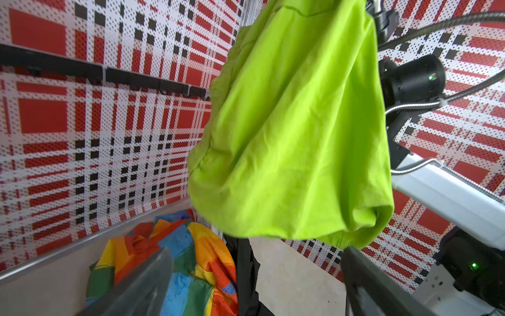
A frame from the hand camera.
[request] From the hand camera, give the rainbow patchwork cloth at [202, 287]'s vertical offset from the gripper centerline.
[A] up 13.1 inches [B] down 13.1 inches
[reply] B
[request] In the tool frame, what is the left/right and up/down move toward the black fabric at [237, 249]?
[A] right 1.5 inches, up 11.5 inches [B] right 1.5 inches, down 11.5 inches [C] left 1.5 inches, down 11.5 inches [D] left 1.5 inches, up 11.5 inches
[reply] C
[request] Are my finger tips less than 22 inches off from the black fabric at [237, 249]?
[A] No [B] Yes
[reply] B
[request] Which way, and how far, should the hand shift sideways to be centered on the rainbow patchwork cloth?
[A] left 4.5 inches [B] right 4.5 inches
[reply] A
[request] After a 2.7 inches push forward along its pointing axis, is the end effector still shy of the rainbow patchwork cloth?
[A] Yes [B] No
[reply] A
